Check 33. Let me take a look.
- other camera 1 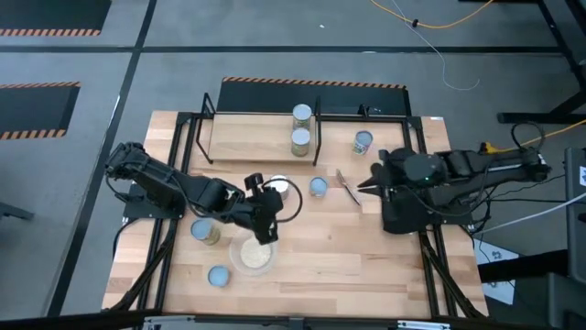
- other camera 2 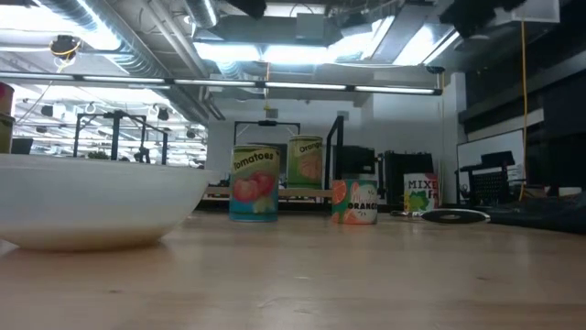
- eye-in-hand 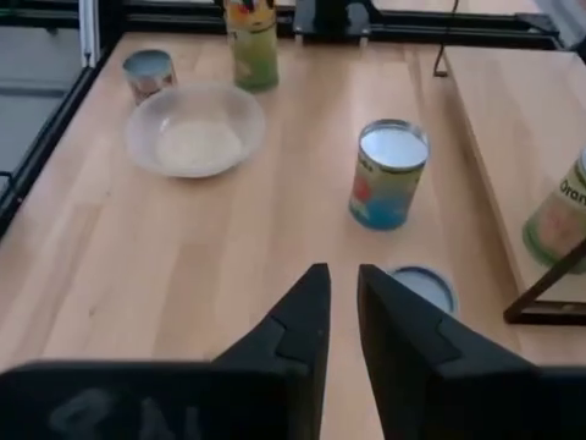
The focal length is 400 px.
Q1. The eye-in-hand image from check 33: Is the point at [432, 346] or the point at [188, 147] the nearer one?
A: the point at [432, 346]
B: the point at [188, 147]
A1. A

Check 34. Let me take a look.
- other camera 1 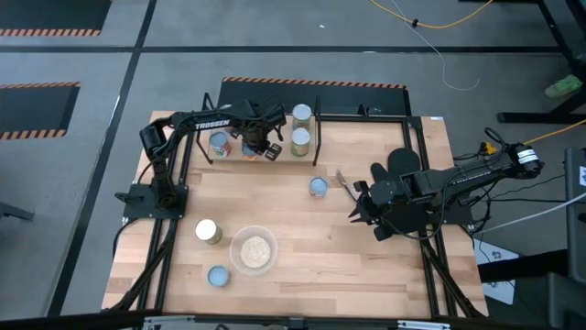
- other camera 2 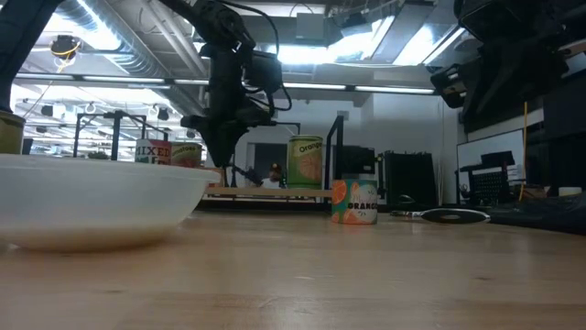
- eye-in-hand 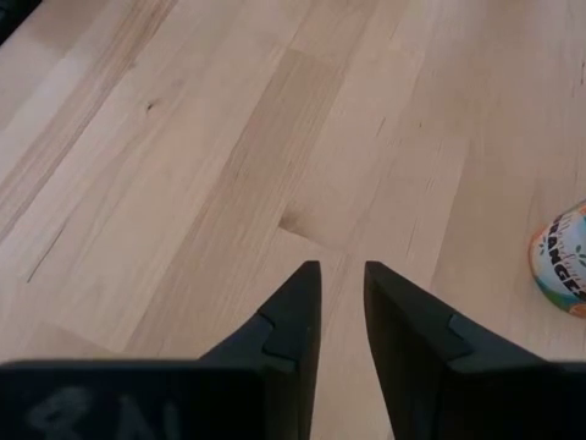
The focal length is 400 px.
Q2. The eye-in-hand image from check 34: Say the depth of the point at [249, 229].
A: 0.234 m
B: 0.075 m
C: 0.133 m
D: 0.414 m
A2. A

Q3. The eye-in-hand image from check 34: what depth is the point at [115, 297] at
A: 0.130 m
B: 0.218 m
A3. B

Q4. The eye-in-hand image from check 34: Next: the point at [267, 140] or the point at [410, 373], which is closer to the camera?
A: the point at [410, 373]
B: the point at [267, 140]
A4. A

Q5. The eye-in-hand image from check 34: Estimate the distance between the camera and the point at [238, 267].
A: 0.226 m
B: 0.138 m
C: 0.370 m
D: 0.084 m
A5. A

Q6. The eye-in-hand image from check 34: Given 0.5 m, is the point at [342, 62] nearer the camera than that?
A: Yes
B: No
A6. A

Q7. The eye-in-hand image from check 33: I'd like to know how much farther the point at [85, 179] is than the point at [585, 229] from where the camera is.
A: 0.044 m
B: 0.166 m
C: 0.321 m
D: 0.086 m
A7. B

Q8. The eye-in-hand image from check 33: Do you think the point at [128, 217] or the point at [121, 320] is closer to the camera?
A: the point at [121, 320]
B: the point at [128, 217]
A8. A

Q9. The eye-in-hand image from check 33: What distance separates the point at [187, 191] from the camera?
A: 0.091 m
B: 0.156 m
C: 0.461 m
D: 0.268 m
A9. C

